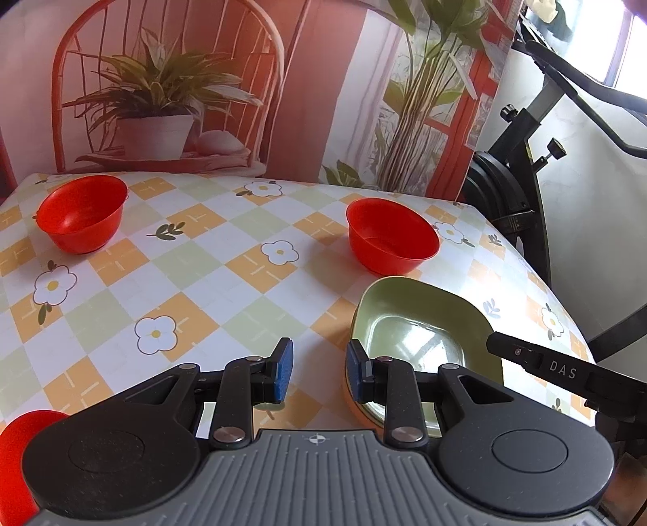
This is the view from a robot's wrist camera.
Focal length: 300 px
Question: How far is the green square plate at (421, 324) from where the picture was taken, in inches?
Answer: The camera is 10.9 inches from the green square plate at (421, 324).

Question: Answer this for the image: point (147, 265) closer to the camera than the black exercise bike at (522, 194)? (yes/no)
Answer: Yes

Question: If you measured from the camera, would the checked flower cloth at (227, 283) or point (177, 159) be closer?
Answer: The nearer one is the checked flower cloth at (227, 283).

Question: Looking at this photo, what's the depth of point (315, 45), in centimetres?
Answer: About 40.8 centimetres from the camera.

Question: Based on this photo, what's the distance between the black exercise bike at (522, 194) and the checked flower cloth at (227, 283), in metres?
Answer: About 0.758 metres.

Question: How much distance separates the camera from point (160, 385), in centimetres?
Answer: Close to 7.9 centimetres.

